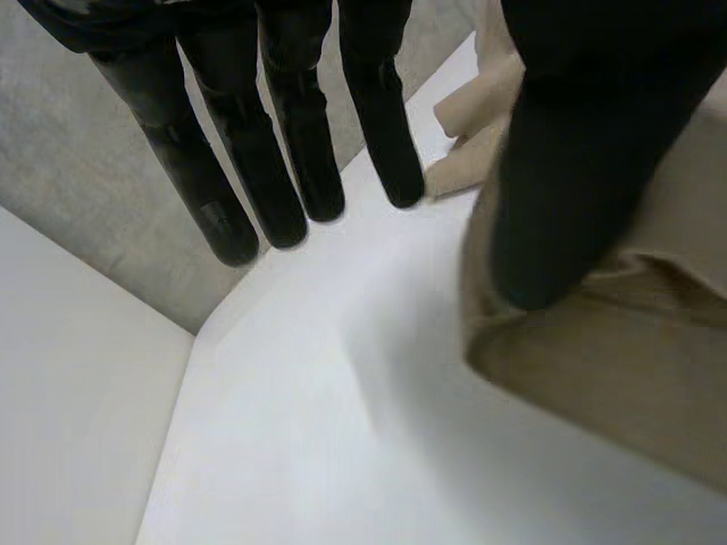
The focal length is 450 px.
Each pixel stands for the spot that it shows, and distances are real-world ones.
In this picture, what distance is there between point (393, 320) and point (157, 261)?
0.462 meters

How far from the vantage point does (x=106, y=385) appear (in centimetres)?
42.1

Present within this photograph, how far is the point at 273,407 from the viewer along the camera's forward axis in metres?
0.276

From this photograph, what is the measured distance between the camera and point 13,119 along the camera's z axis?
19.87 inches

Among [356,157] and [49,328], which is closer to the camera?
[49,328]

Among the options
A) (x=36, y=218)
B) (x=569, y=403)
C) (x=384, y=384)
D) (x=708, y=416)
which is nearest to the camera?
(x=708, y=416)

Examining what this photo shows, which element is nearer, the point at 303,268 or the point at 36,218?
the point at 303,268

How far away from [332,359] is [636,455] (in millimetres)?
173

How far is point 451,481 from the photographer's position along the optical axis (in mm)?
143

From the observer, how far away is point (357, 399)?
21.4cm

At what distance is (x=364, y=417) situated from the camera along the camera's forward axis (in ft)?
0.657

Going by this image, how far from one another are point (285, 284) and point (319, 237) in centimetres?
6.1

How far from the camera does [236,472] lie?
0.254 m

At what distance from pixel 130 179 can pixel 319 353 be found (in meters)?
0.415

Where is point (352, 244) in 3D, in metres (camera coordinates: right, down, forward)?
(-0.010, -0.026, 0.368)

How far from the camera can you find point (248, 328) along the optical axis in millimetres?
432

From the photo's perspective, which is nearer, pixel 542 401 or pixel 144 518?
pixel 542 401

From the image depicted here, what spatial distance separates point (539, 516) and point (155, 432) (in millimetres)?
389

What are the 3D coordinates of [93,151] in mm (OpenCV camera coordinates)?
(-326, -150, 532)

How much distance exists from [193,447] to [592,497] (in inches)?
11.79

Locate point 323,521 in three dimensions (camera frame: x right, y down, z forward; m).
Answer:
(-0.016, 0.096, 0.174)

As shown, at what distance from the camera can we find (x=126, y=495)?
1.114 ft

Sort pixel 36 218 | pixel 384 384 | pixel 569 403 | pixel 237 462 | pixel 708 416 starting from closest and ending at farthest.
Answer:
pixel 708 416, pixel 569 403, pixel 384 384, pixel 237 462, pixel 36 218
